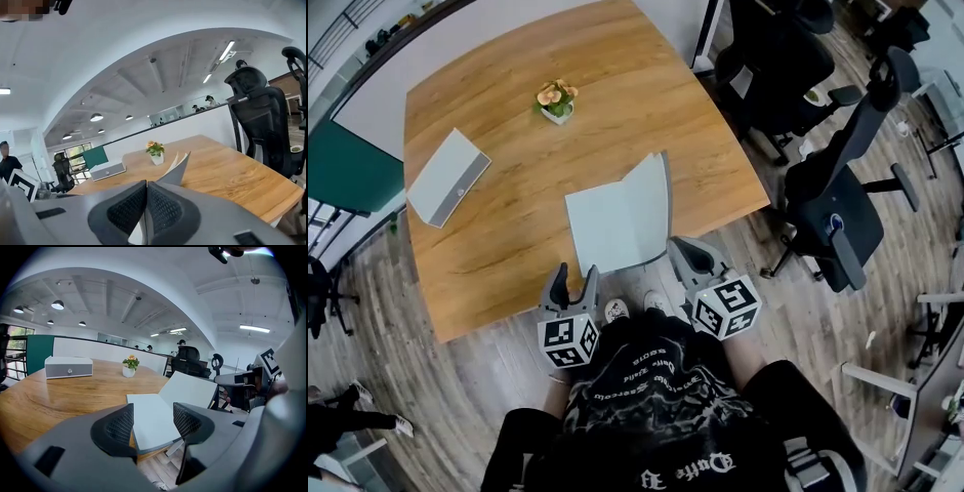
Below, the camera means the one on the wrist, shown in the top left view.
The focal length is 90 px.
Question: The surface at (135,112) — depth?
Answer: 6.22 metres

Question: Give me the range from the camera to the surface at (94,103).
Answer: 4.21 metres

Question: The surface at (126,61) is less than 3 metres from camera, true? Yes or no?
Answer: Yes

